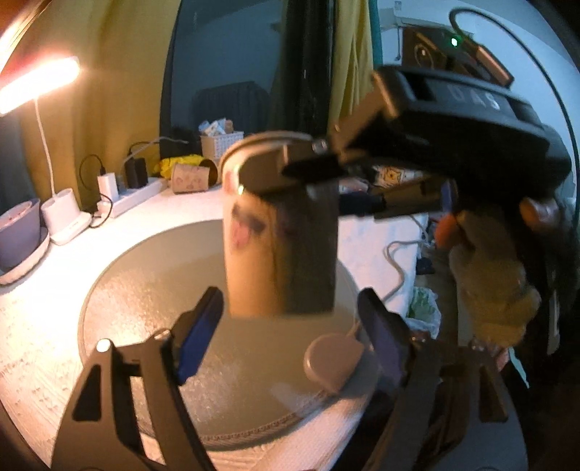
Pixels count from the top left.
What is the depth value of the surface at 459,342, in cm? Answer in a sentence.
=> The surface at 459,342 sits 75.0 centimetres from the camera.
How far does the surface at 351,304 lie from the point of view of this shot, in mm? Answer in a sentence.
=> The camera sees the surface at 351,304 at a depth of 212 millimetres.
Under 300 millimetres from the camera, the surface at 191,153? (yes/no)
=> no
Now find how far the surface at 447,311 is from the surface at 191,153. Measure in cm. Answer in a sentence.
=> The straight-line distance between the surface at 191,153 and the surface at 447,311 is 143.2 centimetres.
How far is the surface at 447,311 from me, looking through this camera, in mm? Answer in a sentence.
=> From where the picture was taken, the surface at 447,311 is about 971 millimetres away.
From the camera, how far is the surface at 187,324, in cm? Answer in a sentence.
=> The camera is separated from the surface at 187,324 by 7.9 centimetres.
